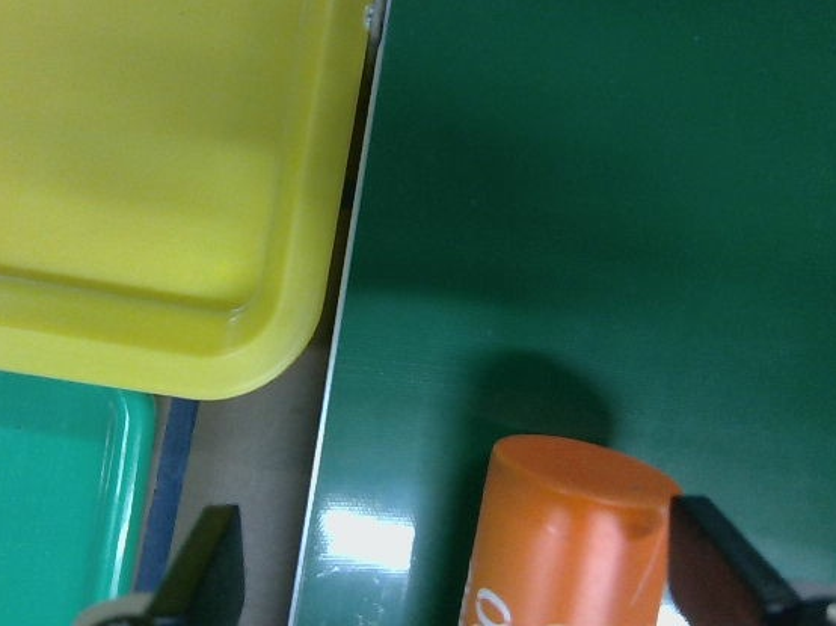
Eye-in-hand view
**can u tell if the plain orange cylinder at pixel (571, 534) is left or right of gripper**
Right!

